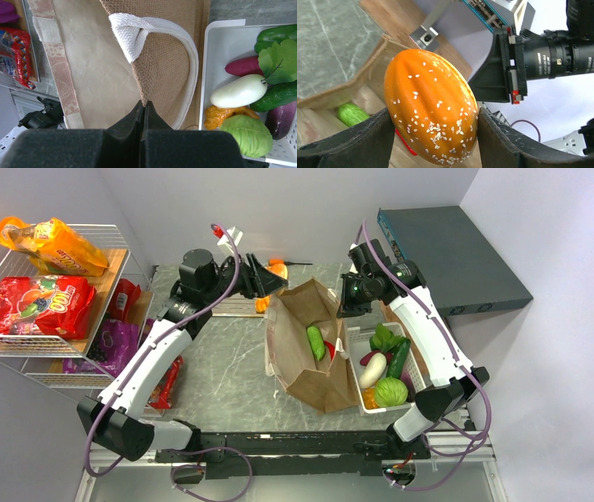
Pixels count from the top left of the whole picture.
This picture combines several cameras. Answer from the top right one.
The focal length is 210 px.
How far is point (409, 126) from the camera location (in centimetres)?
11.6

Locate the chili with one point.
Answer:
[406,144]

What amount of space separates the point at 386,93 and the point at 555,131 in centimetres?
88.9

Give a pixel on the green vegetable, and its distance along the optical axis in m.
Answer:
[352,113], 0.426 m

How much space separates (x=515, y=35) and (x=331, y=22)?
50.4 cm

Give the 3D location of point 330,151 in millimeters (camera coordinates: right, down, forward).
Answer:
(-38, 23, 67)

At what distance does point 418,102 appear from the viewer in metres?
0.115

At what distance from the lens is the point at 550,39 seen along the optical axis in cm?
25.8

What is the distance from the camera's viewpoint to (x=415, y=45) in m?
0.705

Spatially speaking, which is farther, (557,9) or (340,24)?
(557,9)

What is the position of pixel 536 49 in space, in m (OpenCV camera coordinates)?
(0.114, -0.043, 0.259)

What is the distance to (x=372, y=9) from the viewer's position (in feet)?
2.137

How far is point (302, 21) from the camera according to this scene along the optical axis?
1.637ft

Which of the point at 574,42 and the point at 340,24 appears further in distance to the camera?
the point at 340,24

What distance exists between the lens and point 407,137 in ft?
0.396

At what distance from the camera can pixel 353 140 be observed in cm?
8.3

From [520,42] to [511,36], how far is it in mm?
13

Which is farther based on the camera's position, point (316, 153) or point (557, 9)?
point (557, 9)

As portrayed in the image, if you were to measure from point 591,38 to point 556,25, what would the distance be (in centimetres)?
50.8
